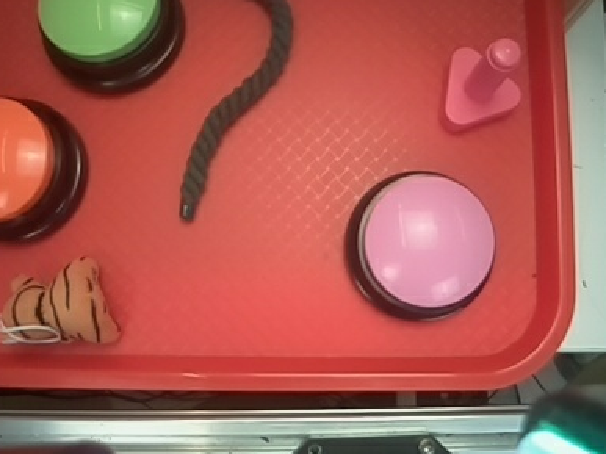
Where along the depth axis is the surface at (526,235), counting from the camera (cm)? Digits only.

30.2

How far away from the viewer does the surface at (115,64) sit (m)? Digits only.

0.306

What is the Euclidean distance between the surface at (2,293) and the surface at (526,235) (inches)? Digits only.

12.3

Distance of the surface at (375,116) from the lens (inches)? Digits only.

12.5

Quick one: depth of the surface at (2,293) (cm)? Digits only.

30.0

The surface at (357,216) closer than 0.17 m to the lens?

no

